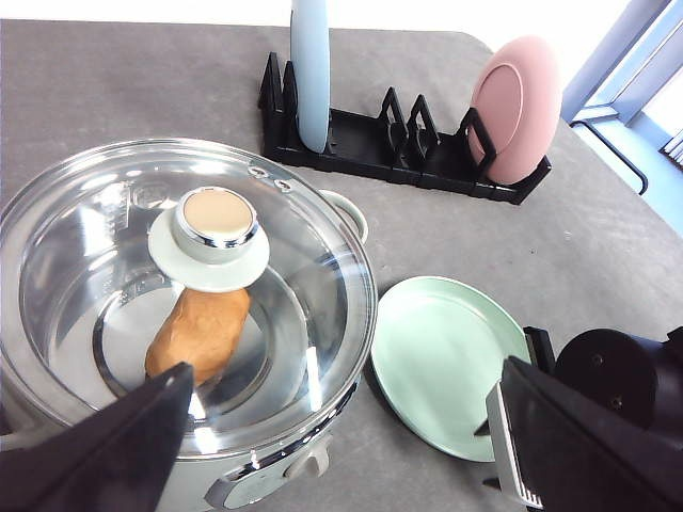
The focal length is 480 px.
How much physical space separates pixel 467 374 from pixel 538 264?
0.804ft

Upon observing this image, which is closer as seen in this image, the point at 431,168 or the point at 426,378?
the point at 426,378

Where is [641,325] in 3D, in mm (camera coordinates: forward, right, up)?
(683, 401, -99)

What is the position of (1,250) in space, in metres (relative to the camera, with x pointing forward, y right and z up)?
(0.284, -0.207, 0.003)

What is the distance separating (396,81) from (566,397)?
846mm

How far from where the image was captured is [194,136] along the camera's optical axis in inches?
23.61

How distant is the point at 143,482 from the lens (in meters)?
0.10

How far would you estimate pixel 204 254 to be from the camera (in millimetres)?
277

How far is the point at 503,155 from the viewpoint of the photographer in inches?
26.57

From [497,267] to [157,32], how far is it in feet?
1.93

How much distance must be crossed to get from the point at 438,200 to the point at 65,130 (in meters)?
0.47

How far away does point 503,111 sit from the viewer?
2.185 ft

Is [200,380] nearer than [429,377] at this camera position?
Yes

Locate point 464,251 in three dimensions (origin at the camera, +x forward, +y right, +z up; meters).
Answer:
(0.649, 0.147, 0.005)

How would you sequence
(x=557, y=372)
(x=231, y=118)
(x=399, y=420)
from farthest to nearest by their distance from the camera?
(x=231, y=118), (x=399, y=420), (x=557, y=372)

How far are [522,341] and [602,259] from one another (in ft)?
0.93

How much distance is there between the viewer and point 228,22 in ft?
2.61

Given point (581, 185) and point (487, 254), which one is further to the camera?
point (581, 185)

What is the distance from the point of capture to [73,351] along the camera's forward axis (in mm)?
352

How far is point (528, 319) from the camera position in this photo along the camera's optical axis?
61.1cm

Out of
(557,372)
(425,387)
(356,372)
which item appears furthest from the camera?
(425,387)

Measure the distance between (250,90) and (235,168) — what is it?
36.0 cm

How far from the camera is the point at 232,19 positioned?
0.80m
